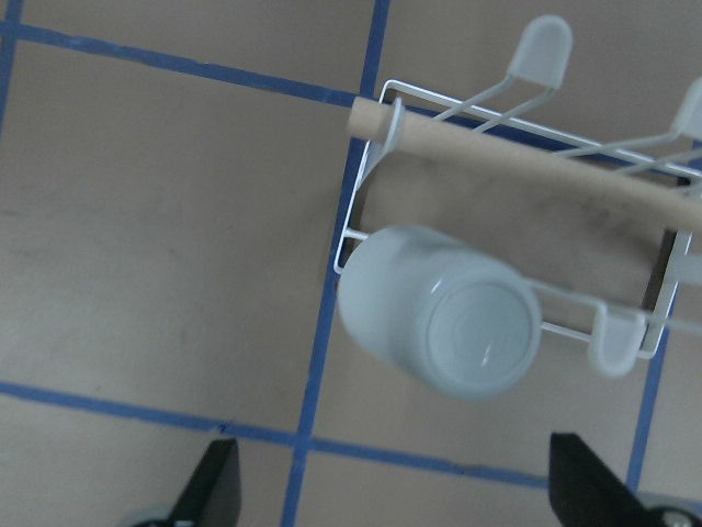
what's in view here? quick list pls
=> A pale cup, a white wire rack with a wooden rod, a tan surface with blue grid lines, and dark gripper fingertips at the bottom edge.
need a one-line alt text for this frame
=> Wrist-camera view of a pale cup hanging on a white wire rack over a tan surface marked with blue lines.
What's the depth of the spot at (105,393) in this frame, in cm? No need to be exact. Write numbers in words.
=> Thirty-five centimetres.
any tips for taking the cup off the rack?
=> Grip it gently by its sides and ease it off along the prong it hangs on so it doesn't drag the rack with it.
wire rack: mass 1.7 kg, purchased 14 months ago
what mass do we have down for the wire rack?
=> The wire rack's mass is listed as 1.7 kg.
